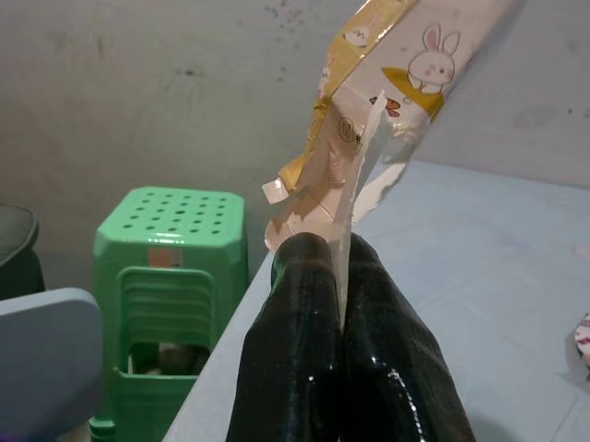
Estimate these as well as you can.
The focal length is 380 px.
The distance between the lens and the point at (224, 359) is 23.5 centimeters.
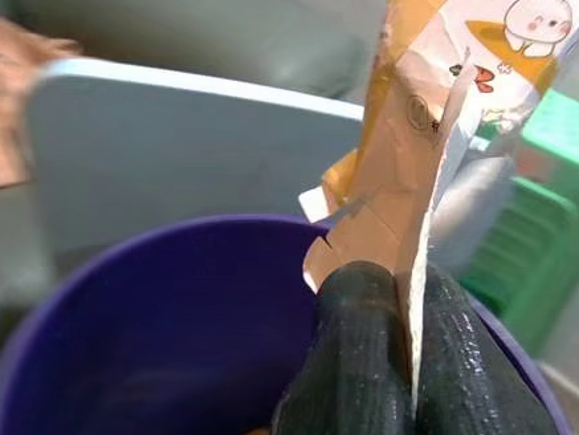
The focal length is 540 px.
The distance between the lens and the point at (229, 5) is 83.8 centimeters.
